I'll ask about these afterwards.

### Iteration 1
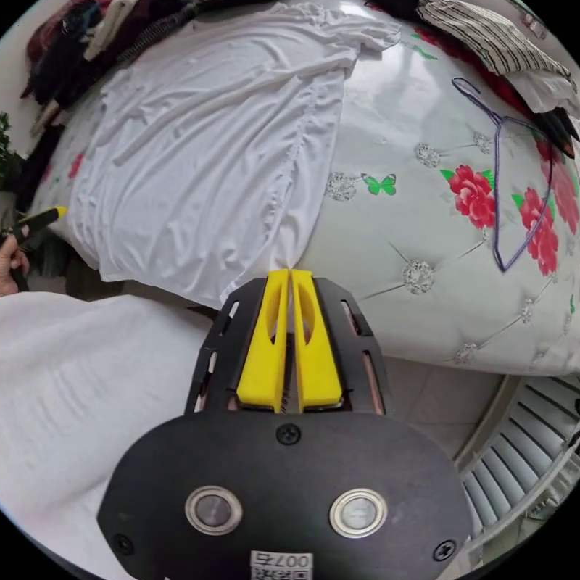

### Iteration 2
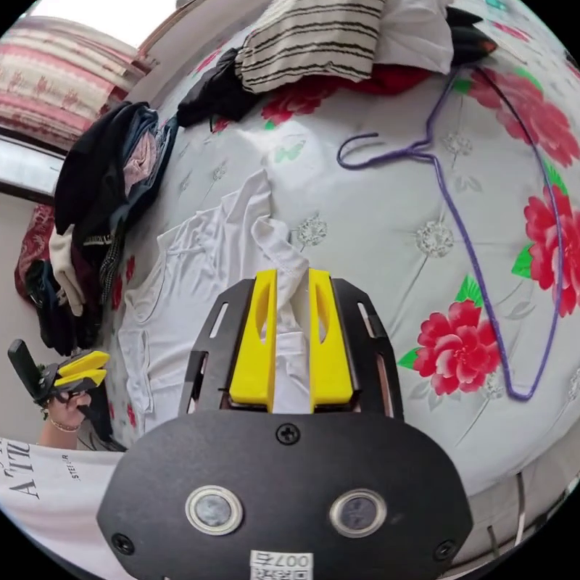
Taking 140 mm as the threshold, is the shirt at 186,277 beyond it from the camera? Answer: Yep
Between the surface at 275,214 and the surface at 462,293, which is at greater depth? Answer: The surface at 275,214
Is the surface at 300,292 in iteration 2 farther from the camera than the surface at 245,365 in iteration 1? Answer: Yep
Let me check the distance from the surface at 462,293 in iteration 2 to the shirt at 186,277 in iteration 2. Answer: 332 mm
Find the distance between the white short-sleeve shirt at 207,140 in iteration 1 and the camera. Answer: 184 mm
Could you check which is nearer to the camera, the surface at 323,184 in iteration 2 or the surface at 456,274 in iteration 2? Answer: The surface at 456,274 in iteration 2
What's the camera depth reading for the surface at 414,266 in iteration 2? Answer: 147 mm
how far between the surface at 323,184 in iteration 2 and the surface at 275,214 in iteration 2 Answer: 64 mm
